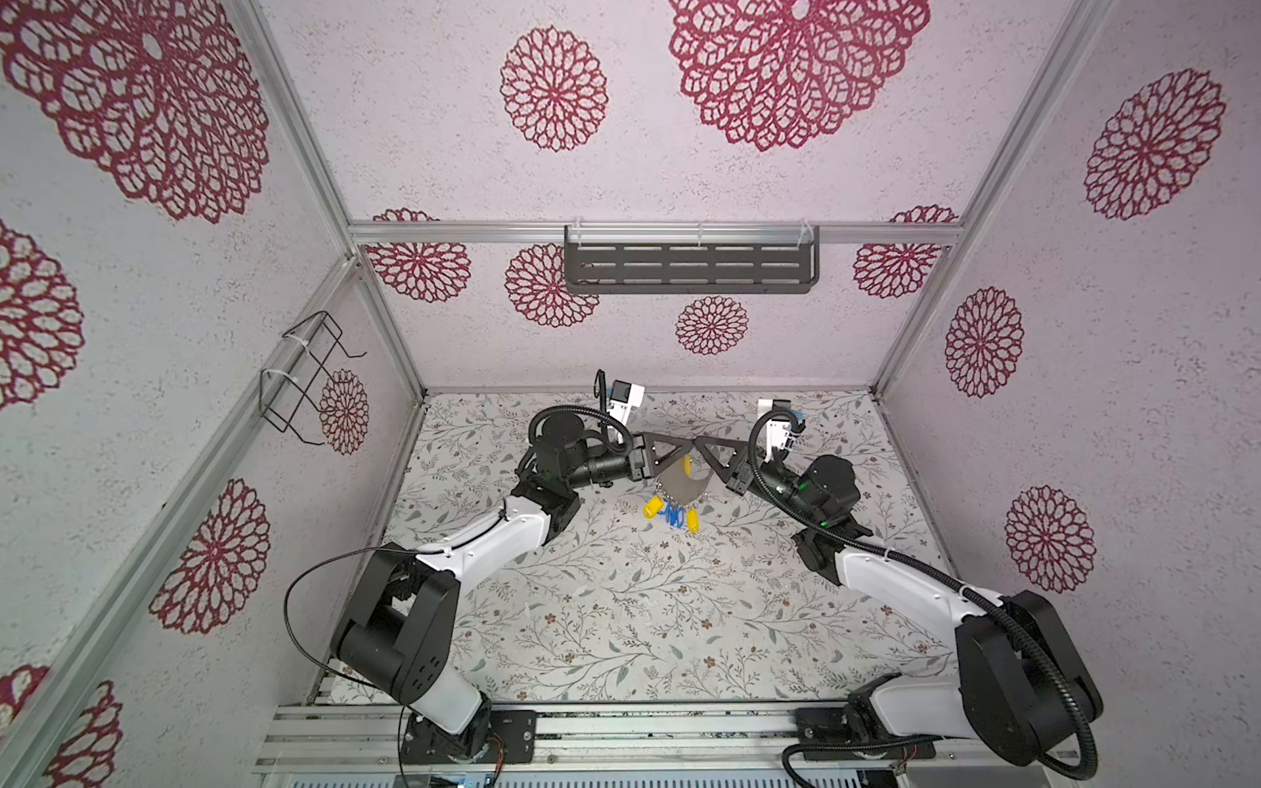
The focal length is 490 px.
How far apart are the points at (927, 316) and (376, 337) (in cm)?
123.2
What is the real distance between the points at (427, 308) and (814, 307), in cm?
87.4
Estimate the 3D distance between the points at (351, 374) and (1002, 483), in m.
1.272
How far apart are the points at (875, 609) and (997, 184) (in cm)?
78.7
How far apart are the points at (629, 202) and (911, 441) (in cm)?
86.3
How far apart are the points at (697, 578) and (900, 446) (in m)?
0.643
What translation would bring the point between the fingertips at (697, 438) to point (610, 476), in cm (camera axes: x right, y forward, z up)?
-13.1, -4.3, -5.4
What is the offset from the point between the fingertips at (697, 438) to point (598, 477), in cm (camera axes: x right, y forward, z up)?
-14.8, -4.8, -5.4
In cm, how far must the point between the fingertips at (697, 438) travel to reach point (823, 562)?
24.5
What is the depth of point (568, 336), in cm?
116.3
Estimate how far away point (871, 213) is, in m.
0.938
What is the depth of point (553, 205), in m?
0.921
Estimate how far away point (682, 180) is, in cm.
89.2
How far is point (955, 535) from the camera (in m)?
1.023
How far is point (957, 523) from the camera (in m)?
1.019
